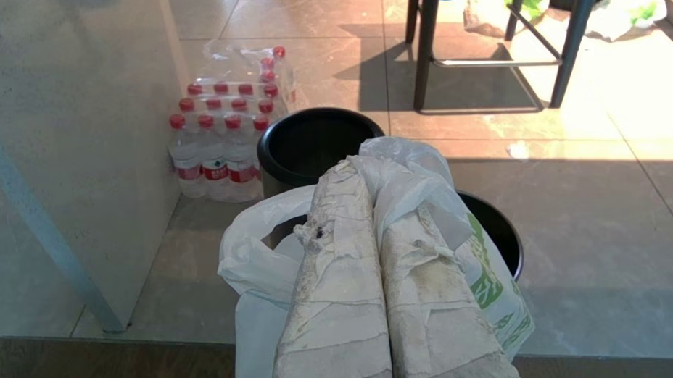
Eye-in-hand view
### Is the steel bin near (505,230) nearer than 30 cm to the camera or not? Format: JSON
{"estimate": false}

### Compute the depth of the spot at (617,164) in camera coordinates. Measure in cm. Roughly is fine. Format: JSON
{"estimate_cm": 118}

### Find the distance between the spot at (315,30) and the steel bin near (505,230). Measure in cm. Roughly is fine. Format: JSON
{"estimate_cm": 135}

